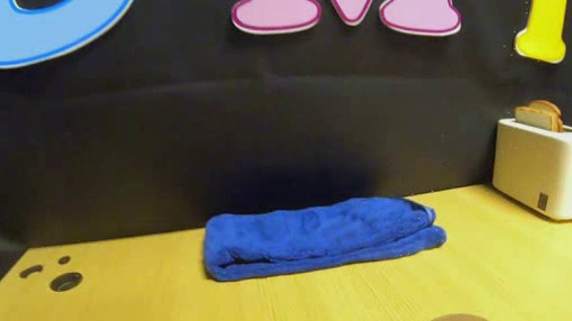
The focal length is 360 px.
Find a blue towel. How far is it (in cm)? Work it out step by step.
Position in the image: (286, 241)
Edges: (203, 250), (433, 222)
Size in the image = √((433 − 203)² + (250 − 222)²) = 232 px
Physical size ≈ 32.9 cm
Depth = focal length × physical size / size in the image = 360 × 32.9 / 232 = 51.1 cm
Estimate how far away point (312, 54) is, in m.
0.449
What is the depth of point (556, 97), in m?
0.542
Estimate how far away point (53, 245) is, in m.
0.549
